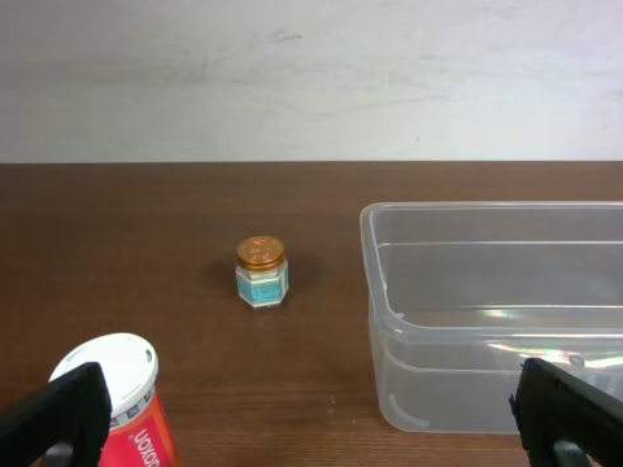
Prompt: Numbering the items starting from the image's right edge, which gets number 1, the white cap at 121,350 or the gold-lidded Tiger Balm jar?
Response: the gold-lidded Tiger Balm jar

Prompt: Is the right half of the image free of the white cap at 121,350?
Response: yes

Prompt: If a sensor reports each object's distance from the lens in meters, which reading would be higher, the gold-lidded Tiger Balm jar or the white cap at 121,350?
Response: the gold-lidded Tiger Balm jar

